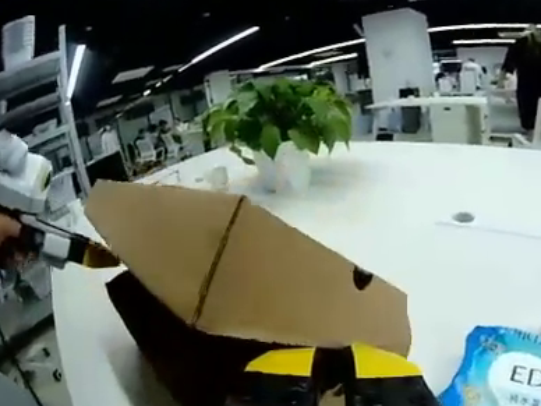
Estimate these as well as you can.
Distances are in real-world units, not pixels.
pixel column 145, row 113 ↔ pixel column 102, row 325 distance	6389 mm
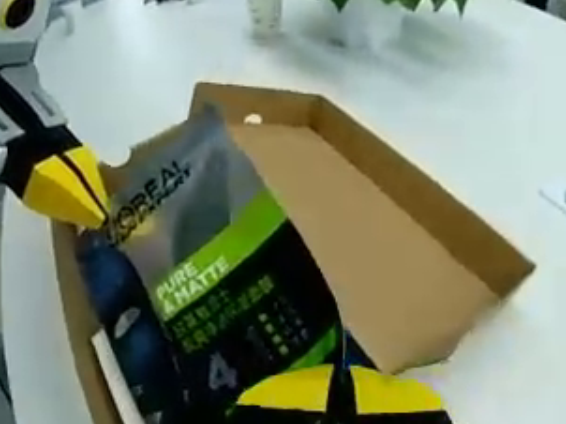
pixel column 375, row 227 ↔ pixel column 64, row 336 distance	303 mm
